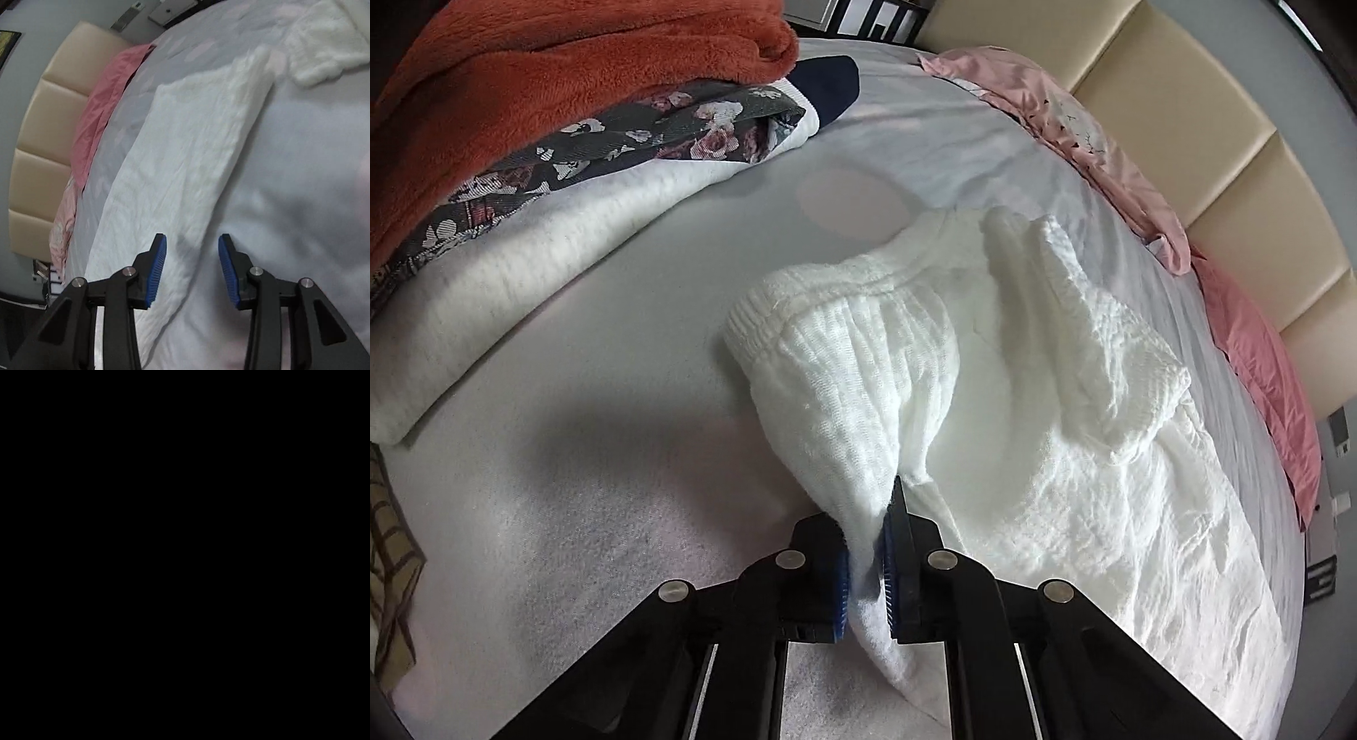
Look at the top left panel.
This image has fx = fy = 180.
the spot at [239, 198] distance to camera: 12.1 cm
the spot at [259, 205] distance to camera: 10.6 cm
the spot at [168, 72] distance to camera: 31.5 cm
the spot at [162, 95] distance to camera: 27.8 cm
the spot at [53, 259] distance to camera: 87.3 cm
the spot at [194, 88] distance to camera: 21.0 cm
